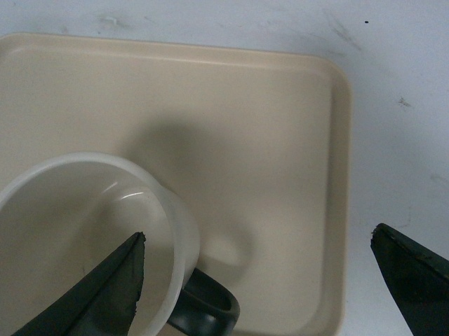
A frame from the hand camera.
In the camera image, if the gripper moves a little to the left, is it moving toward or away from the mug at [77, 232]? Answer: Toward.
Which direction of camera yaw, right or left, would take the mug at [77, 232] farther from the middle of the image? Answer: Right.
